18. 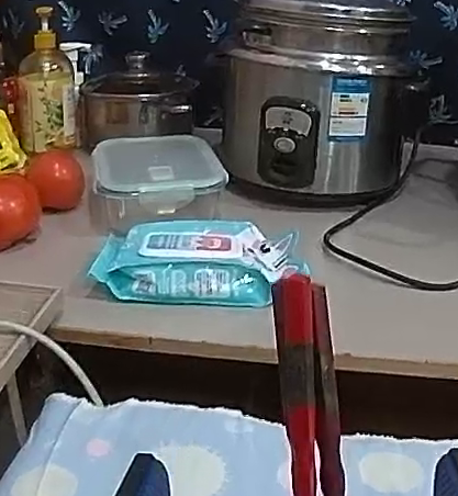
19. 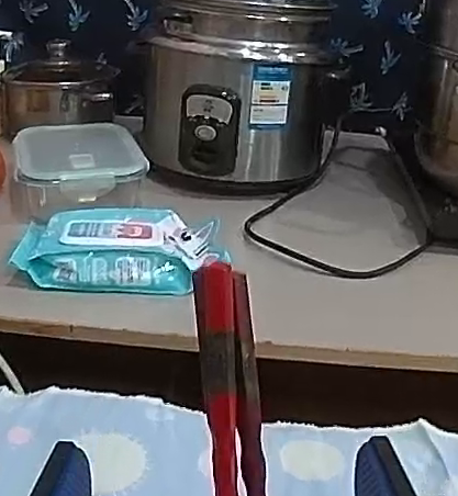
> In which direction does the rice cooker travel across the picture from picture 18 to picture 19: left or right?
left
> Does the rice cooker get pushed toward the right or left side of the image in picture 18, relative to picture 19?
right
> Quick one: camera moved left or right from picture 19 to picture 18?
left
